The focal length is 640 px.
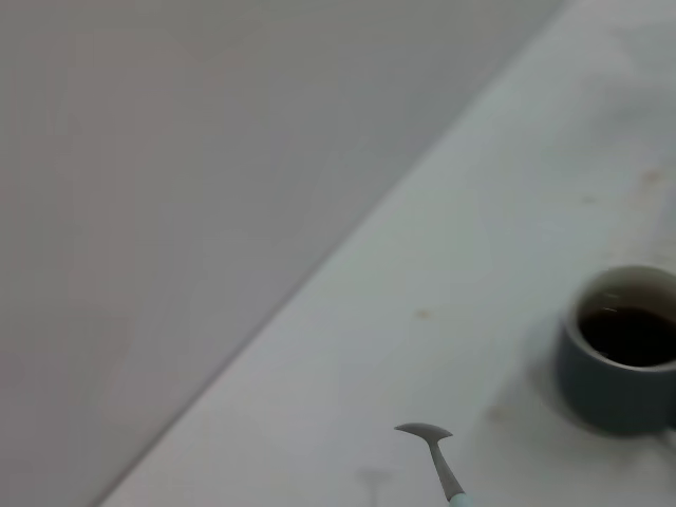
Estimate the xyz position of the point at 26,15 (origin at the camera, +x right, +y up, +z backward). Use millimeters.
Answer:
(-141, 112, -300)

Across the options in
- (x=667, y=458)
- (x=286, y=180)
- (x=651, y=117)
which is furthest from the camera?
(x=651, y=117)

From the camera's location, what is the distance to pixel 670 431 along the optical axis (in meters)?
0.421

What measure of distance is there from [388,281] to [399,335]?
5.7 centimetres

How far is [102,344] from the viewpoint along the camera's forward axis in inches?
16.84

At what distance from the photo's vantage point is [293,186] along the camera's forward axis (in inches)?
20.45

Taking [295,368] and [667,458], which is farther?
[295,368]

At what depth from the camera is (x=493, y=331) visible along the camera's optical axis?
499 millimetres

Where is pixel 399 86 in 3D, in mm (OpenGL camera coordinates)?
(62, 155, -585)

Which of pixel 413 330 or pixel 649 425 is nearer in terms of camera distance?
pixel 649 425

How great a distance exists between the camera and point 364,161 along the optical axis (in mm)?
589

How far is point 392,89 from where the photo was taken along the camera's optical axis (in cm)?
57.8

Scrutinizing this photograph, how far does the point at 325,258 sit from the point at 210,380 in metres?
0.150

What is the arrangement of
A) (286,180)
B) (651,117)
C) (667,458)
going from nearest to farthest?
1. (667,458)
2. (286,180)
3. (651,117)

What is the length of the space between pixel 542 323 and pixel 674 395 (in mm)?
119

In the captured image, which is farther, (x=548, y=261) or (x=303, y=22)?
(x=548, y=261)

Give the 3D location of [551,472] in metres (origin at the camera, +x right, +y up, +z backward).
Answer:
(0.144, -0.141, -0.424)

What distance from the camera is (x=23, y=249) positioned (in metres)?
0.352

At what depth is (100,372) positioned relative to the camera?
0.436 meters

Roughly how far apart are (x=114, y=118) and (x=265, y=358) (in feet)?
0.807

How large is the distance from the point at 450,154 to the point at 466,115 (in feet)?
0.192

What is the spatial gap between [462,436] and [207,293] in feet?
0.700

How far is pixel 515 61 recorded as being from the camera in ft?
2.303
